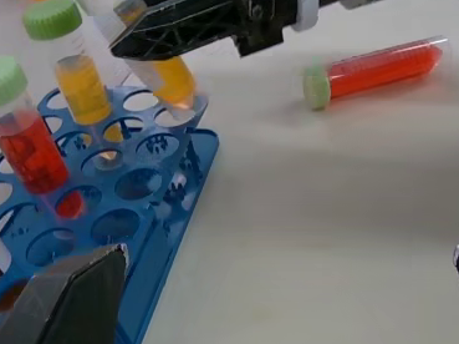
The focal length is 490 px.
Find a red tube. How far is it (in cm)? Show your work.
Pixel: (377, 67)
Opposite edges: (304, 91), (440, 56)
Apparent span = sqrt((440 - 304)**2 + (91 - 56)**2) = 140 px
Physical span ~ 11.2 cm
Depth = focal length * physical span / apparent span = 490 * 11.2 / 140 = 39.2 cm
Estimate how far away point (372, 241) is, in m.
0.297
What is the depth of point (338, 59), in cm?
44.0
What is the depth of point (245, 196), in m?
0.345
